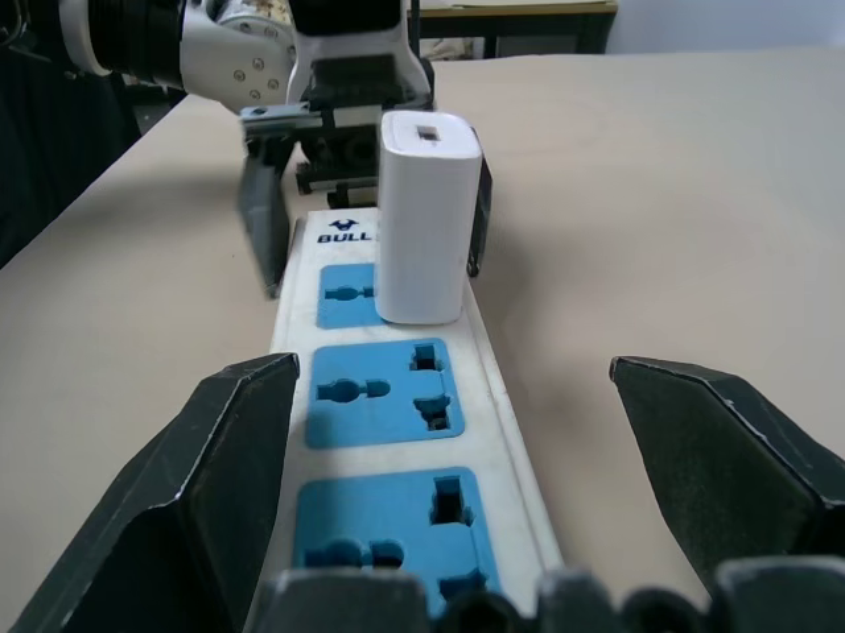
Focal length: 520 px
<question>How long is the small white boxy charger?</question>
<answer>About 5.7 cm</answer>
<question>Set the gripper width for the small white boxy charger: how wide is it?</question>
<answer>About 2.3 cm</answer>
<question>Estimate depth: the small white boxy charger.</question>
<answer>About 12.1 cm</answer>
